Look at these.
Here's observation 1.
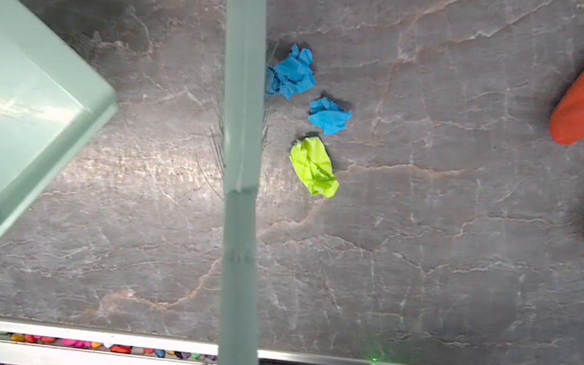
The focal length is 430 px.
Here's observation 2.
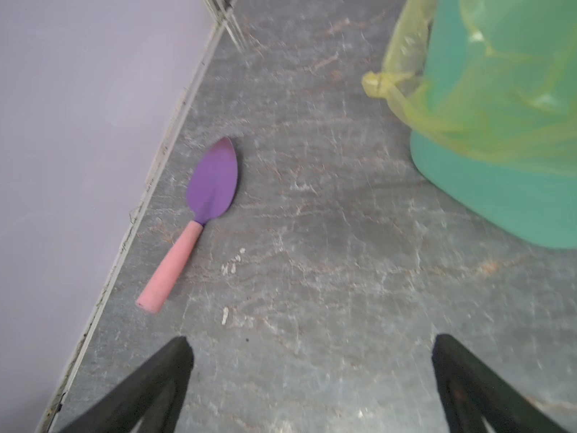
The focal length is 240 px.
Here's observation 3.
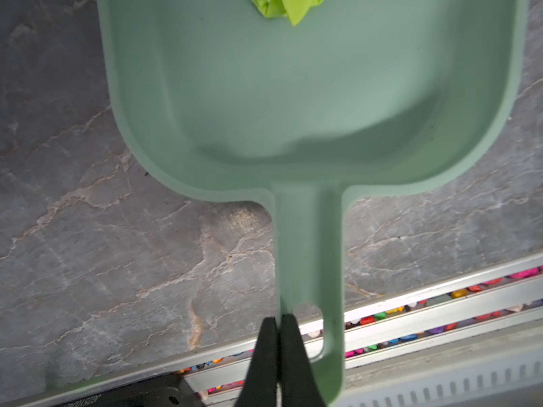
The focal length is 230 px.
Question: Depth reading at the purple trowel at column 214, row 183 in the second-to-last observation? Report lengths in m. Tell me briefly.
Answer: 0.327 m or so.

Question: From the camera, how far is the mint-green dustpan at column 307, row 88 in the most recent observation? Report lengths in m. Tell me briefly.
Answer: 0.105 m from the camera.

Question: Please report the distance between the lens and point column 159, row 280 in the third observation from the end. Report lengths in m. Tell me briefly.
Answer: Roughly 0.299 m.

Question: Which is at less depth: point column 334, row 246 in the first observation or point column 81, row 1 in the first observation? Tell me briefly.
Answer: Point column 81, row 1 in the first observation is in front.

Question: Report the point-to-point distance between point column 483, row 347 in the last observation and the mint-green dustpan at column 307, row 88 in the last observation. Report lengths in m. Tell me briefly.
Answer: I get 0.225 m.

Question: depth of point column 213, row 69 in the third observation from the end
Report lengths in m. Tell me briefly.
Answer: Estimated at 0.246 m.

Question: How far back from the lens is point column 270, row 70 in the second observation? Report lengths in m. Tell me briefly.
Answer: The camera is 0.372 m from point column 270, row 70 in the second observation.

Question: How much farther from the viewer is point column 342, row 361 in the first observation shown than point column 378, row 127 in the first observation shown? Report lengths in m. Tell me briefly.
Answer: That's about 0.070 m.

